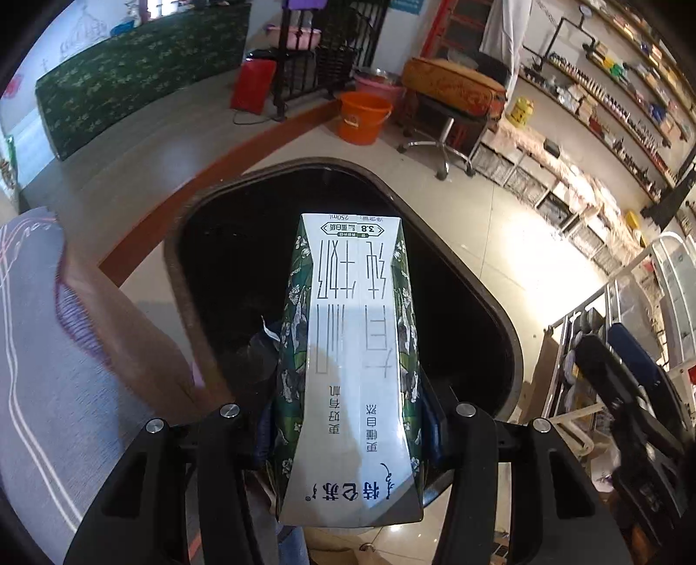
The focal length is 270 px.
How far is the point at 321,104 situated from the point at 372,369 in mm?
1676

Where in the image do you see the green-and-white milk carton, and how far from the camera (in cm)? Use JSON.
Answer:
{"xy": [352, 360], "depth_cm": 8.0}

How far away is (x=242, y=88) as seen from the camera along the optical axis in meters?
1.010

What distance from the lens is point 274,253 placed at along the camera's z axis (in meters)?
0.303

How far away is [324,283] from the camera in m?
0.095

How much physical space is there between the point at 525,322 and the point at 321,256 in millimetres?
1135

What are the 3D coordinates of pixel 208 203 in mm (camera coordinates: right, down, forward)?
(-128, -81, 208)

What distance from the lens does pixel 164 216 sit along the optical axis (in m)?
0.802

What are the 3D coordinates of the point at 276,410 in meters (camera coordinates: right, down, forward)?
(-0.024, 0.037, 0.078)

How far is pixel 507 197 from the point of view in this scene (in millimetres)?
1413

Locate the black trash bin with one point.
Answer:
[500, 313]

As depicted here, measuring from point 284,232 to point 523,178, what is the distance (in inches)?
64.62

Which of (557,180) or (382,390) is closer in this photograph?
(382,390)

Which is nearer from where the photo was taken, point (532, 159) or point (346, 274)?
point (346, 274)

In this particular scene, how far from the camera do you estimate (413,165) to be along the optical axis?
1330mm

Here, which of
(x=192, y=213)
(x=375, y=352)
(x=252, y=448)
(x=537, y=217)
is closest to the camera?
(x=252, y=448)

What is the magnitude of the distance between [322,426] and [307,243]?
0.069 m

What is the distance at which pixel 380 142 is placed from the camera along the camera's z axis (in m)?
1.396

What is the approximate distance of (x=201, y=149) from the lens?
927 mm
